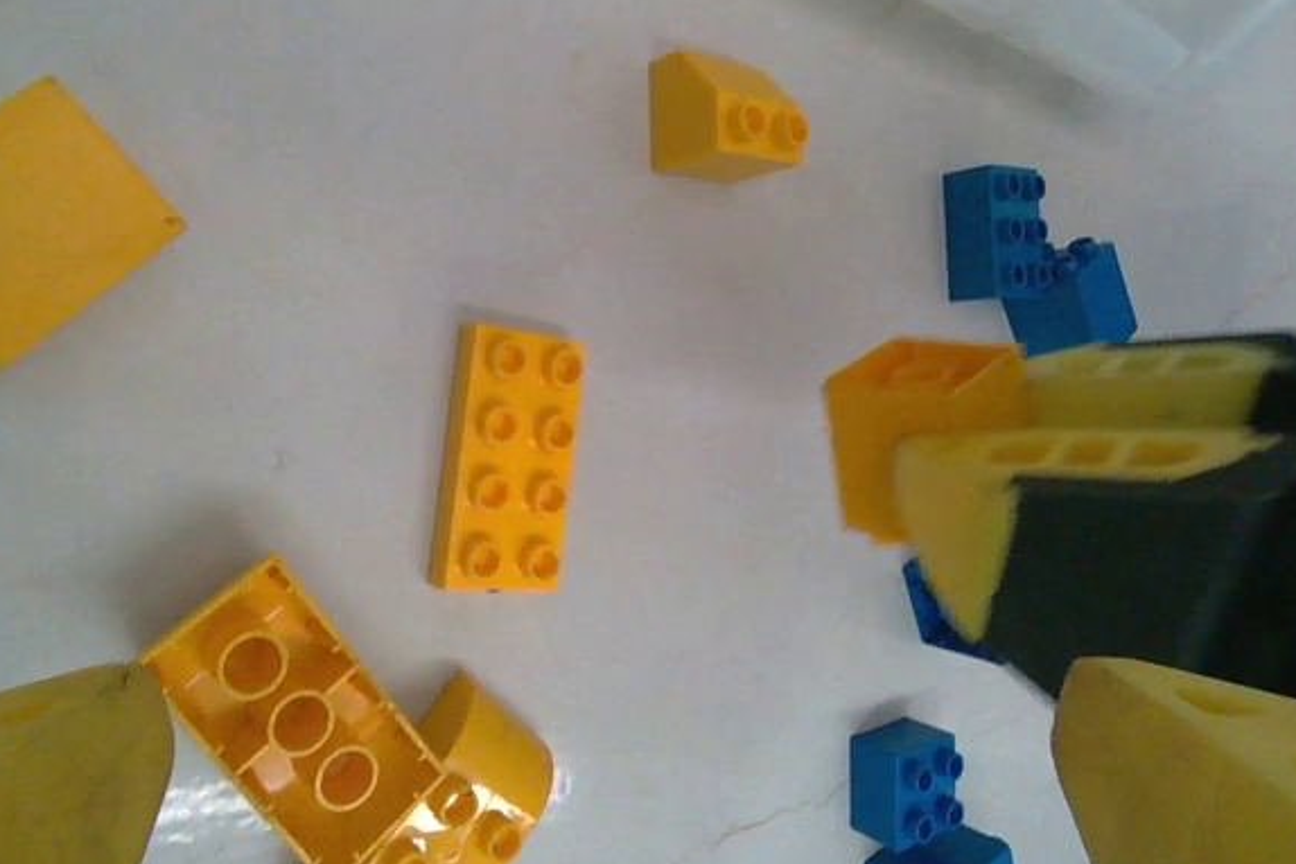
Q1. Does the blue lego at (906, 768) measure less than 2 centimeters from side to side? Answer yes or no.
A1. No.

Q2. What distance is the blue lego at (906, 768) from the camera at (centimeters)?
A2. 28.5 centimeters.

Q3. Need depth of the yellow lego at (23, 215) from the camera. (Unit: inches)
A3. 5.5 inches.

